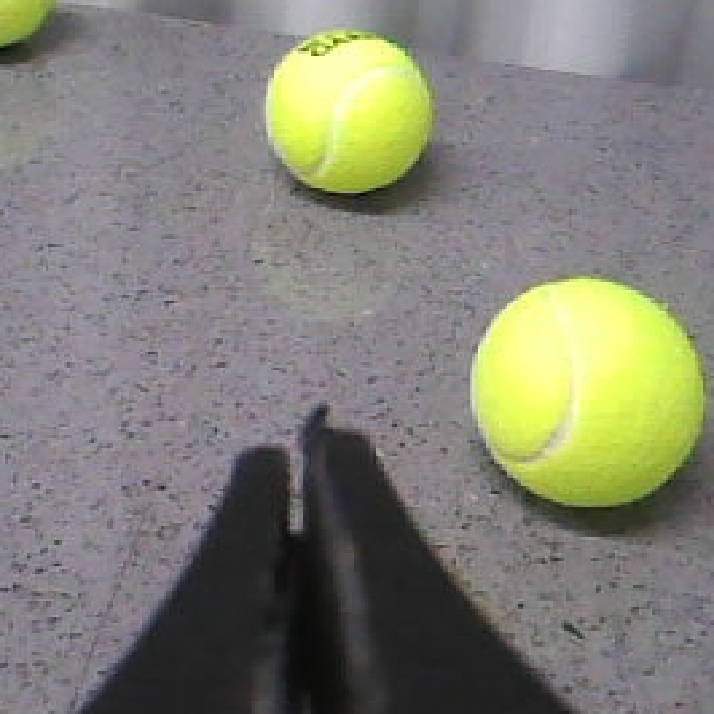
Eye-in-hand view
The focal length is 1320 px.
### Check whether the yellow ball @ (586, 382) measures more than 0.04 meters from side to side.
Yes.

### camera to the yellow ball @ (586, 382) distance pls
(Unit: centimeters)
~36.9 centimeters.

